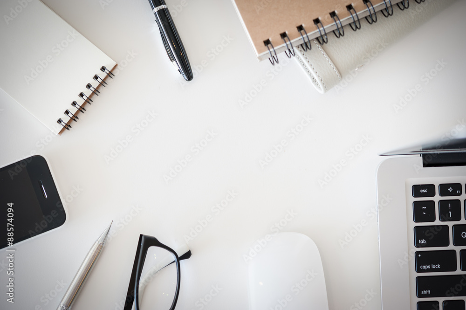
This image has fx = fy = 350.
Give me the range from the camera to the pen clip. Tell me briefly.
=> 10.3 in from the camera.
How far do you reckon the pen clip @ (167,47) is from the black spiral binding coil @ (85,98)? Tell me briefly.
=> ~2.9 in
Which sits in front relative to the camera, the spot at pixel (327,31) or the spot at pixel (114,173)? Answer in a sentence.
=> The spot at pixel (327,31) is closest.
How far does the camera sit from the black spiral binding coil @ (85,98)? Tell me briefly.
=> Roughly 10.3 in.
How far is the spot at pixel (327,31) from the spot at pixel (114,173)? Tell me briefly.
=> About 7.4 in, straight-line.
I want to know how far the spot at pixel (334,262) is from the camera. Tell me briefly.
=> Roughly 10.6 in.
Depth of the spot at pixel (359,172) from the viewer? Tell me briefly.
=> Depth: 10.6 in.
